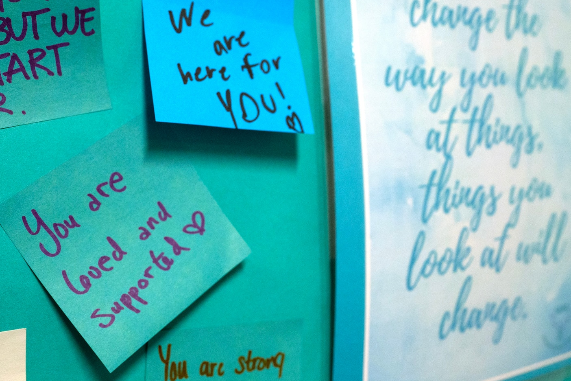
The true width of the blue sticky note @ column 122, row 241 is 3.1 inches.
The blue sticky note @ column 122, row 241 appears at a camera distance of 11.7 inches.
